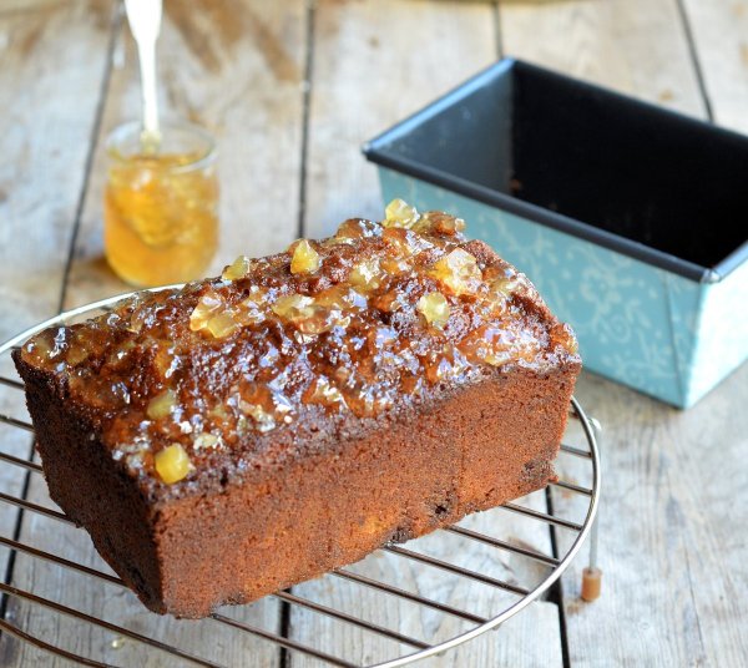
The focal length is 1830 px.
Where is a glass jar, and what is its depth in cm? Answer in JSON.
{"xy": [161, 205], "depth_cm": 97.2}
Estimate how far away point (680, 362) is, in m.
0.889
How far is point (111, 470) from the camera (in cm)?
68.6
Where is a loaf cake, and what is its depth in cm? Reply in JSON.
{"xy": [299, 410], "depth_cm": 69.6}
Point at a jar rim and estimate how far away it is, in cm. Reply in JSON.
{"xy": [165, 126], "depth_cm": 100.6}
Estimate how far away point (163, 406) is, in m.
0.684
